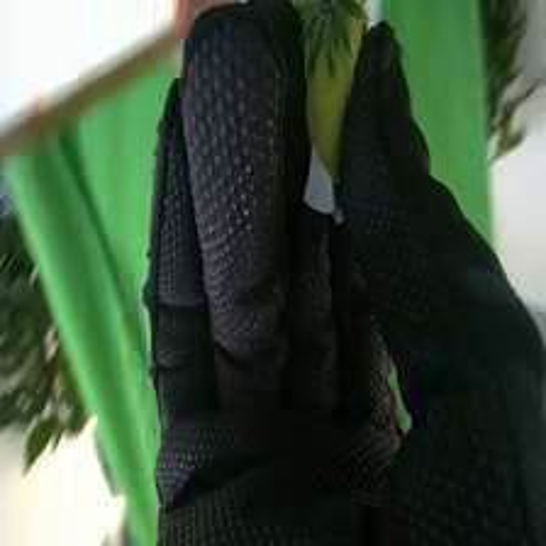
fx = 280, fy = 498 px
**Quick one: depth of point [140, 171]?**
About 115.9 cm.

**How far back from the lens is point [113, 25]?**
About 23.2 cm.

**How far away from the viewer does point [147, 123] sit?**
About 113.3 cm.

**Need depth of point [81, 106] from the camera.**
About 30.2 cm.

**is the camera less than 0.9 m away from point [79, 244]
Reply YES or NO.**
NO.

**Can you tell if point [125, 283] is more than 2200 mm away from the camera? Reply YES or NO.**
NO.

